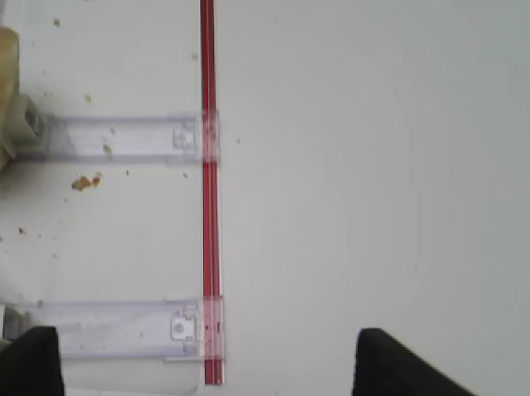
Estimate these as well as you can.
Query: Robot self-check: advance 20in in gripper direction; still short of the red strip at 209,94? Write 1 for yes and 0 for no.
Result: 0
